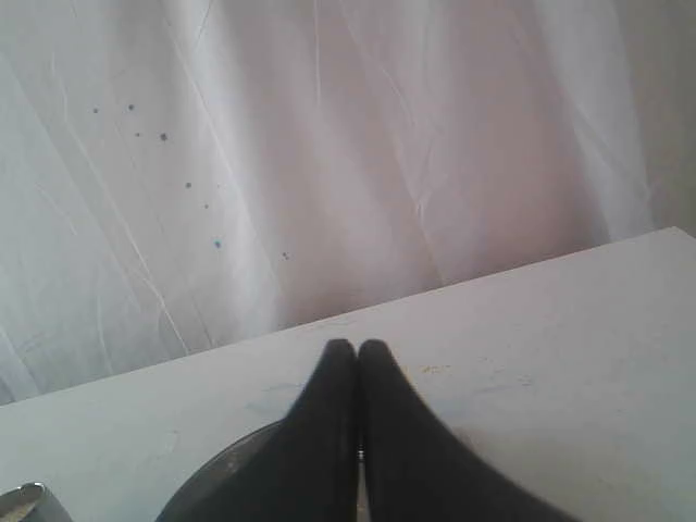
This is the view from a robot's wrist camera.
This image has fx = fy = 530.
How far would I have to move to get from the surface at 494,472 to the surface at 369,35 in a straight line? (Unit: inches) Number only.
28.7
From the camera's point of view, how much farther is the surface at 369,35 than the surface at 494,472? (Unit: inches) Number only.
26.1
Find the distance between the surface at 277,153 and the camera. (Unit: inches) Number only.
31.8
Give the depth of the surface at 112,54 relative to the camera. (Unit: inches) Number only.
31.8
